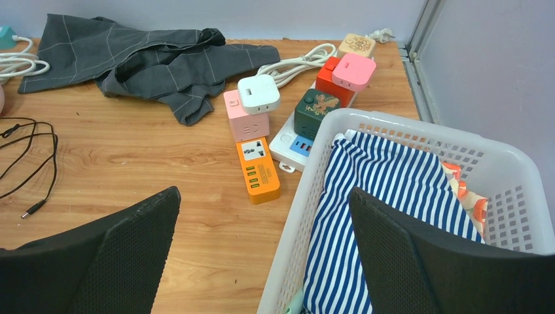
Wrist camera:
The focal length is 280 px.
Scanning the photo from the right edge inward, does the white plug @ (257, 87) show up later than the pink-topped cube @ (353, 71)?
yes
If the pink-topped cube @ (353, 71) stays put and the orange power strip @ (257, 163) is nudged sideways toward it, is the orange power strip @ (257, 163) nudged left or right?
right
